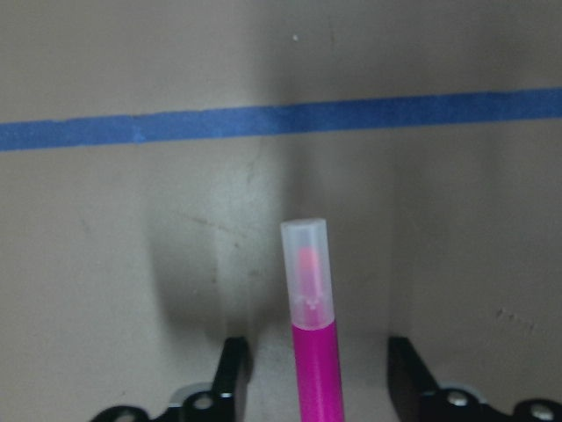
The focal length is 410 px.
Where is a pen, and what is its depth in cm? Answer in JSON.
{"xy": [305, 237], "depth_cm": 14.0}
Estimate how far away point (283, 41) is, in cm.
13.6
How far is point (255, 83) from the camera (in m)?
0.140
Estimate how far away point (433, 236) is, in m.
0.143
